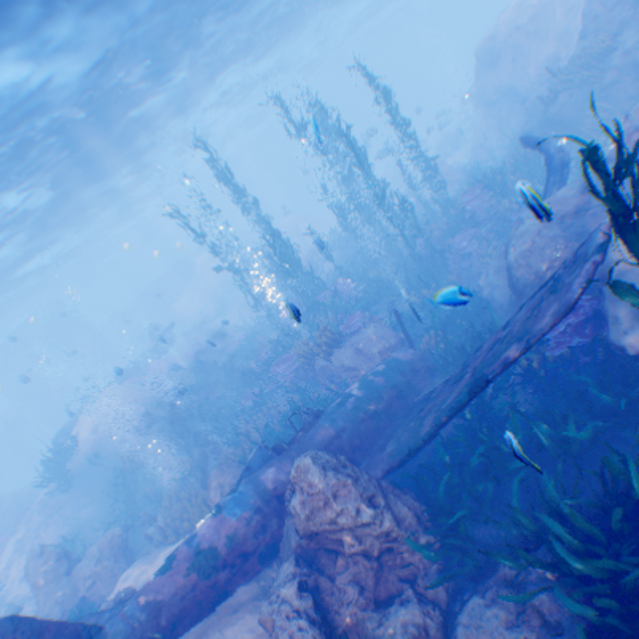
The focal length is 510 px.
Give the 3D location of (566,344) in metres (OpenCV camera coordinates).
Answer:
(4.38, 0.52, 9.09)

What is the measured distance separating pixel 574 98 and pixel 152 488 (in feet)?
67.1

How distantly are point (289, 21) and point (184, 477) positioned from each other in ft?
94.1

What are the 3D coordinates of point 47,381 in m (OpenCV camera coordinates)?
(-24.58, 5.89, 45.48)

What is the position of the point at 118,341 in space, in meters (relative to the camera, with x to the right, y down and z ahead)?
(-18.76, 2.43, 47.68)

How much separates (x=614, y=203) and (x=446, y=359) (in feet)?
24.3

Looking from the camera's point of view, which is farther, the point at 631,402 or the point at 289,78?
the point at 289,78

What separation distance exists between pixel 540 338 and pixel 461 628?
3837mm

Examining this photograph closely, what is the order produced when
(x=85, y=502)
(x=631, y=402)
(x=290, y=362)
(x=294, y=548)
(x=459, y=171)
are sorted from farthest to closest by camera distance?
(x=459, y=171) → (x=85, y=502) → (x=290, y=362) → (x=294, y=548) → (x=631, y=402)

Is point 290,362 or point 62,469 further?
point 62,469

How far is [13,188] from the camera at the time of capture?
77.2 ft

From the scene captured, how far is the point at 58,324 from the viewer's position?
4812 cm

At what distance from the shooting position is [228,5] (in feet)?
78.9

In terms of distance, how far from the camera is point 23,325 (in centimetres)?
4739

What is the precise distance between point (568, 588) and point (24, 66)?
61.8 feet

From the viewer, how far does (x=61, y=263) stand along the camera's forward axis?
153ft

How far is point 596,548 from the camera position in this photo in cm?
523

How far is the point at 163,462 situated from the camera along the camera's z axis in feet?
67.0

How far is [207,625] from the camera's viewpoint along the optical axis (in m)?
7.89

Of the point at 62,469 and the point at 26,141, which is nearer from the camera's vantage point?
the point at 26,141

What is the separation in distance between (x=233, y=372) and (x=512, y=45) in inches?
831

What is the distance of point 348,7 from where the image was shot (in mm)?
42074

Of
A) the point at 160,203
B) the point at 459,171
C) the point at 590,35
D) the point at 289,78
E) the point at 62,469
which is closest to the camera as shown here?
the point at 590,35
